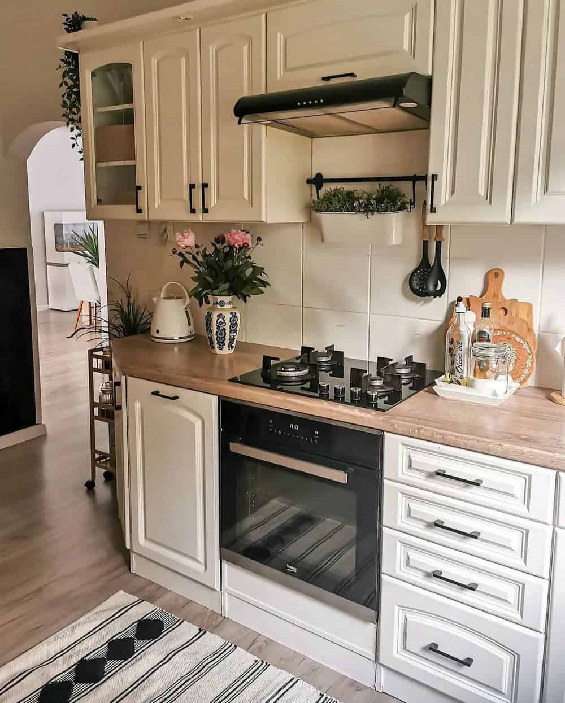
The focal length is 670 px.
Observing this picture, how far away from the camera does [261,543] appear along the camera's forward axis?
7.59 ft

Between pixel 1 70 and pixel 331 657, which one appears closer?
pixel 331 657

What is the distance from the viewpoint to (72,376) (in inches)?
238

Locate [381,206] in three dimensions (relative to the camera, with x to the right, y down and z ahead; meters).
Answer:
(0.34, -0.50, 2.32)

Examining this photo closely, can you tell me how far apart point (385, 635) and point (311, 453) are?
23.5 inches

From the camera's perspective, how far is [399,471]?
192 centimetres

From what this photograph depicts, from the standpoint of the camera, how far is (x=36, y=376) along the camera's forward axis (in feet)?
14.2

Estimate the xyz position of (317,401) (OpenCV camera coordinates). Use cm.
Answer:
(11, 16, 206)

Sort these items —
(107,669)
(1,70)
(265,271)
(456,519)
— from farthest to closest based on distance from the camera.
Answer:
(1,70)
(265,271)
(107,669)
(456,519)

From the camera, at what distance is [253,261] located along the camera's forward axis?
283cm

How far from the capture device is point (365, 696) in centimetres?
211

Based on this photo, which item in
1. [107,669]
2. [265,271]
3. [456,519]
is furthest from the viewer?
[265,271]

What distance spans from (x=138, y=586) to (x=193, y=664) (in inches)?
21.2

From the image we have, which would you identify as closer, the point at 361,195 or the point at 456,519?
the point at 456,519

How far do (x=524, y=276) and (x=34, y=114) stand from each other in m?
3.03

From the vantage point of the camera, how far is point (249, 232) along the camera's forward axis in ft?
9.15

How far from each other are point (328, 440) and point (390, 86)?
1.03 metres

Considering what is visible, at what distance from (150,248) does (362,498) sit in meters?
1.83

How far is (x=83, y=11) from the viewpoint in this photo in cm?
356

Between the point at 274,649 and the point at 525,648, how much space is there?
0.92 m

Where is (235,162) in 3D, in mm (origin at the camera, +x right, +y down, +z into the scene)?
(-171, -694, 2441)

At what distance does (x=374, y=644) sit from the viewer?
2.09 m
